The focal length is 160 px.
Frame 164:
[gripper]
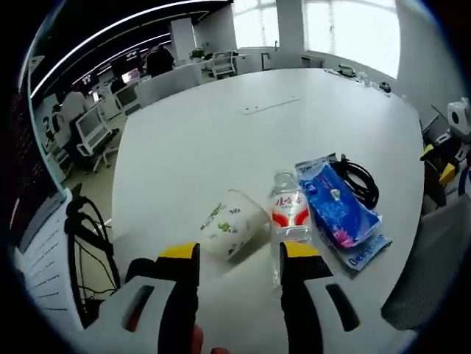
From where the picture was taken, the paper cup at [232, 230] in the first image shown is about 164 millimeters away.
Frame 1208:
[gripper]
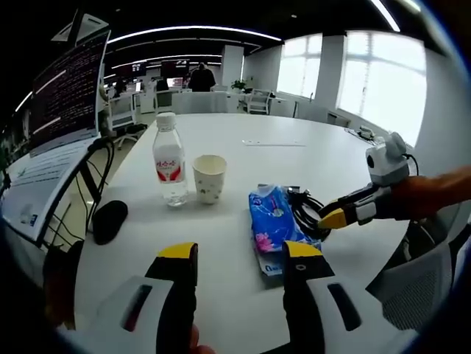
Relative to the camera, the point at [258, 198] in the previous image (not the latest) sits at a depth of 255 millimeters.
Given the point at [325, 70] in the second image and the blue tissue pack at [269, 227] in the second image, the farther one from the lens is the point at [325, 70] in the second image.
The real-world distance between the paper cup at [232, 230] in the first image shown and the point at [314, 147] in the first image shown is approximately 275 millimeters.
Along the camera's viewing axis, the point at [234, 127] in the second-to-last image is 418 millimeters out.
